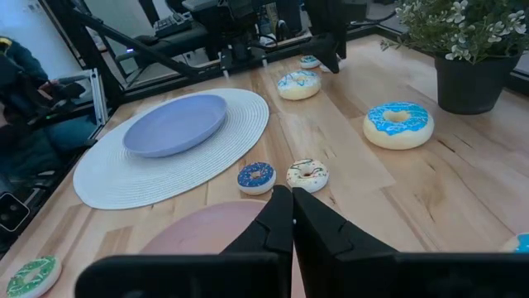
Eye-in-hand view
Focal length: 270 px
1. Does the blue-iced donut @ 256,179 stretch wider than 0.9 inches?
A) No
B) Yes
B
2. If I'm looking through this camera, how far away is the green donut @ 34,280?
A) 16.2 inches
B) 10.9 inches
B
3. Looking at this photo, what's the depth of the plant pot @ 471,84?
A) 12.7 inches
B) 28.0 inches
A
